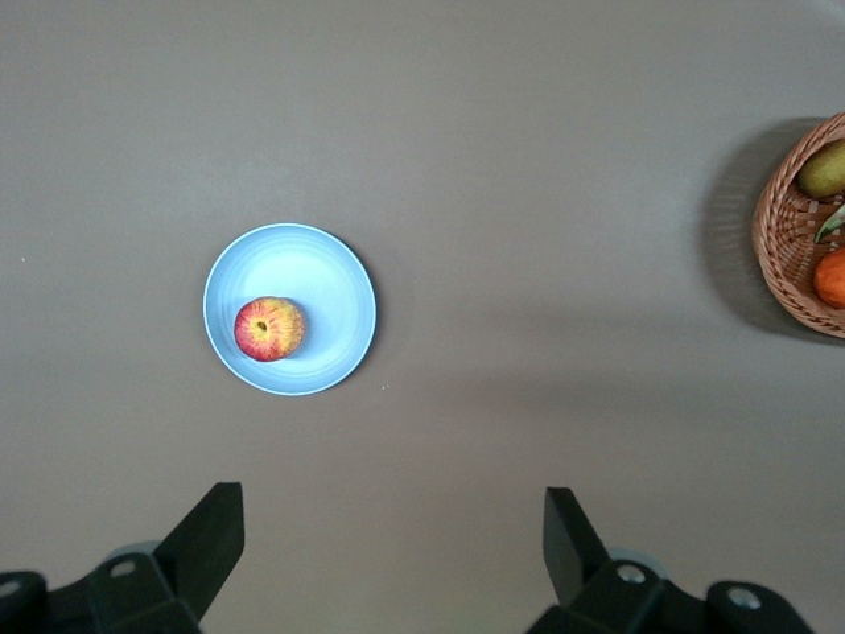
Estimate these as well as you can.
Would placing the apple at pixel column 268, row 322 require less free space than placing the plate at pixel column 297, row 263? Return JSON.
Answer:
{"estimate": "yes"}
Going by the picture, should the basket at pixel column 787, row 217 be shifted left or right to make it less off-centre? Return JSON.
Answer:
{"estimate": "left"}
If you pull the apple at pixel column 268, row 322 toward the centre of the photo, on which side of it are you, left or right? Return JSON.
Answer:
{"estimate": "right"}
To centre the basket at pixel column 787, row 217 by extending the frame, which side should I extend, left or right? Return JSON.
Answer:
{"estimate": "right"}
